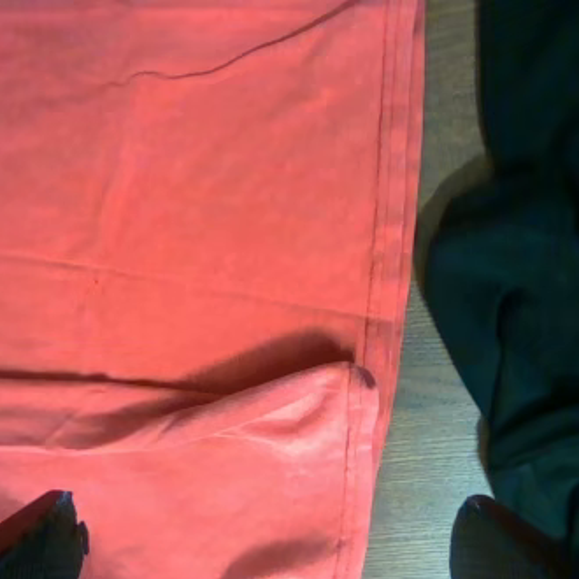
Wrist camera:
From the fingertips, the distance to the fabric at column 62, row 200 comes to 27.6 cm.
